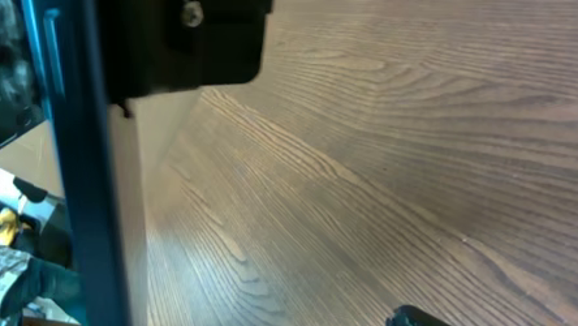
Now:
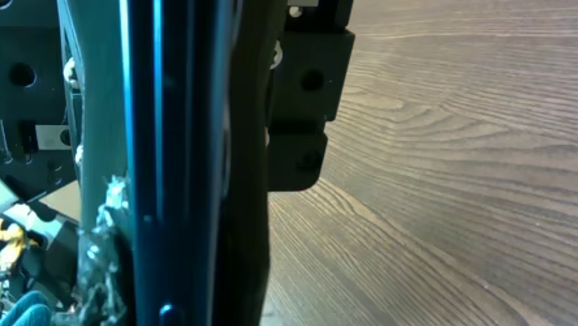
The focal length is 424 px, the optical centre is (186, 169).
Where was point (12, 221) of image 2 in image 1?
[3, 205]
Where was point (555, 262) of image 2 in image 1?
[531, 212]
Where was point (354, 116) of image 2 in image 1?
[336, 80]
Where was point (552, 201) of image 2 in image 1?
[530, 152]
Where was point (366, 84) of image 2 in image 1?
[347, 46]
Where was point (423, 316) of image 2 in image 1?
[404, 272]
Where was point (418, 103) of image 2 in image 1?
[399, 63]
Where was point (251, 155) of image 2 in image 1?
moved
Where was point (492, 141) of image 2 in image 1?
[472, 96]
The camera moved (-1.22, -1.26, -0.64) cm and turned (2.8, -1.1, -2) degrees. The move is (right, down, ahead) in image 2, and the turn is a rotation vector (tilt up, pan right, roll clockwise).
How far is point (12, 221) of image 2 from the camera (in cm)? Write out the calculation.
Same point in image 1: (3, 205)
Lens distortion: small
Corrected for the turn = (3, 205) rotated by (-2.8, 1.1, 2) degrees = (10, 219)
Parallax in x = 10 - 12 = -2 px, too small to triangulate
Depth by eye ≈ 367.7 cm
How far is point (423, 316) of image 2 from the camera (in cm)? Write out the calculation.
Same point in image 1: (404, 272)
Lens distortion: small
Corrected for the turn = (404, 272) rotated by (-2.8, 1.1, 2) degrees = (413, 303)
Parallax in y = 303 - 316 = -13 px
Pixels from centre = 303 - 169 = 134 px
Depth = (focal length * move down - pixels from centre * move ahead) / parallax = (424 * (-1.26) - 134 * (-0.64)) / (-13) = (-534.24 - (-85.76)) / (-13) = -448.48 / (-13) = 34.5 cm
